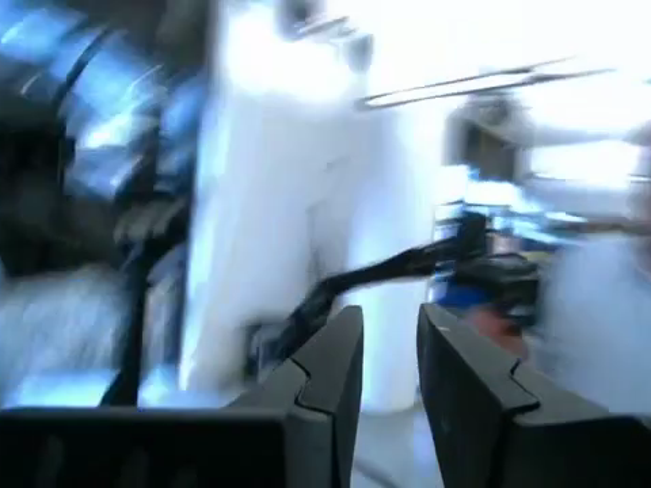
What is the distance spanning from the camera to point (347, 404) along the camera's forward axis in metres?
0.069

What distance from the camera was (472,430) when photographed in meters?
0.067

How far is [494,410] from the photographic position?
5.8cm

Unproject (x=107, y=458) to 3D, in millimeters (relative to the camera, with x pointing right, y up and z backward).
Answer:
(-17, -17, -36)

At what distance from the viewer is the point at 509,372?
6.7 centimetres

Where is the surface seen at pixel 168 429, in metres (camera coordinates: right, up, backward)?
(-0.012, -0.015, -0.035)

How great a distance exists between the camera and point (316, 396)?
0.061 m

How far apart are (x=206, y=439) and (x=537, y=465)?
37 mm

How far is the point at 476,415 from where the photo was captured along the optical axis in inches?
2.54

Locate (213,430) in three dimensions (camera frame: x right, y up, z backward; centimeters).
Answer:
(-0.9, -1.5, -3.5)

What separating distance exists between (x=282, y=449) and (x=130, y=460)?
0.012 metres

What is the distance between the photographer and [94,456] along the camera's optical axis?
0.036 metres

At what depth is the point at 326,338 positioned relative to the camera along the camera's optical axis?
8.3 centimetres

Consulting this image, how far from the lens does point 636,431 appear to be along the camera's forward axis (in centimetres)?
3.3

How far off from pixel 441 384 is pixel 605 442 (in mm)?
46

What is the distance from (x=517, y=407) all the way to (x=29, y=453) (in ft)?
0.175
